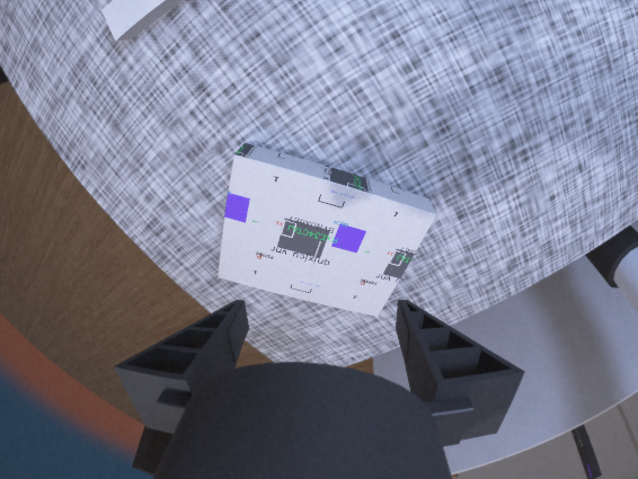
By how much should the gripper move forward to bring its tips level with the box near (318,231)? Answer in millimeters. Roughly 127 millimeters.
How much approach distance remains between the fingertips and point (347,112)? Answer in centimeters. Still 13.1 centimeters.
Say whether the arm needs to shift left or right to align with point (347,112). right
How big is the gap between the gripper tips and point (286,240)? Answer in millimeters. 135 millimeters away.
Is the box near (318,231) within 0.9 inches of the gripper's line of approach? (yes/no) yes
